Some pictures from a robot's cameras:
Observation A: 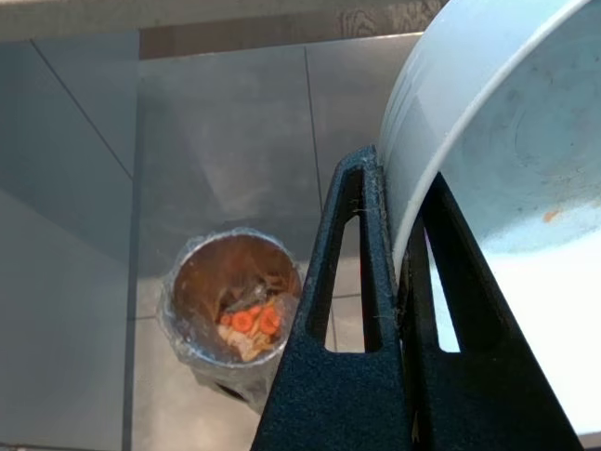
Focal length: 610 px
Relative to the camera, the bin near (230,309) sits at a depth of 1.127 m.
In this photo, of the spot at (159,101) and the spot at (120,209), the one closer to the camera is the spot at (120,209).
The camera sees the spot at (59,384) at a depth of 0.785 m.
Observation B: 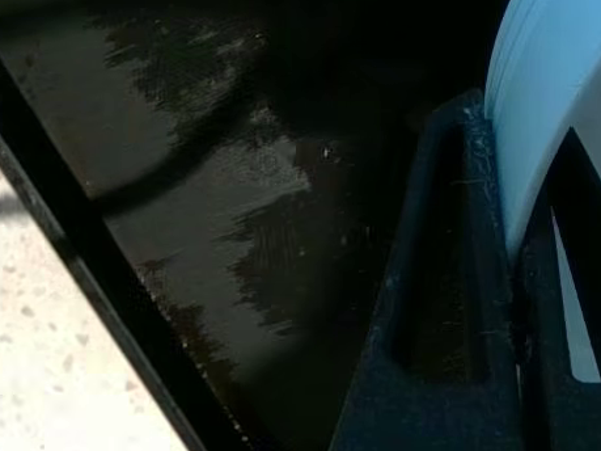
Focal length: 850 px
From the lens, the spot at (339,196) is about 0.204 m away.
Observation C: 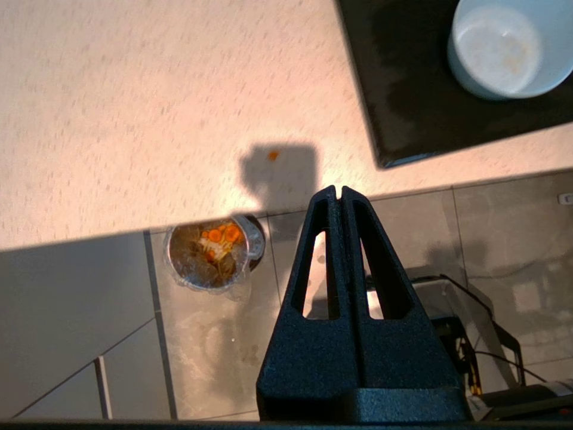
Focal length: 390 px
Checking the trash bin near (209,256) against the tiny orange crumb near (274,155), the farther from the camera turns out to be the trash bin.
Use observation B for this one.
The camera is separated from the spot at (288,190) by 0.206 m.
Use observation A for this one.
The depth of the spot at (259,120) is 1.306 m.
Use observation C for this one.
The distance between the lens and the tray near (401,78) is 0.396 m.
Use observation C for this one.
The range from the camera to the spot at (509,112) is 0.388 m.
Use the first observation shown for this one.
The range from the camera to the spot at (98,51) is 1.020 m.
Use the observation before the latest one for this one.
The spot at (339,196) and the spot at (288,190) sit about 0.012 m from each other.
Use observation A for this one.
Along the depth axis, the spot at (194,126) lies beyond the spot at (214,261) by 0.363 m.
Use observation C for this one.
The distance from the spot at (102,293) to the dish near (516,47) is 0.848 m.
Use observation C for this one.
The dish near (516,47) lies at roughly 0.386 m from the camera.
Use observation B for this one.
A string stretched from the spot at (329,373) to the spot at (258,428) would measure 0.027 m.
